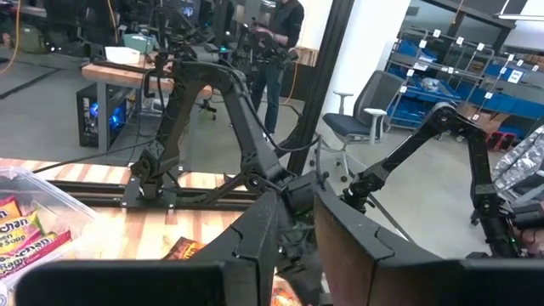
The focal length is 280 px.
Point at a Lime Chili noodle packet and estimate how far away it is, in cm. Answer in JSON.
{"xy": [21, 229], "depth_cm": 45.4}
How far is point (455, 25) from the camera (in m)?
4.39
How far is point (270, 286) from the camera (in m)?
0.08
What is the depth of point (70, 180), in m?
0.71
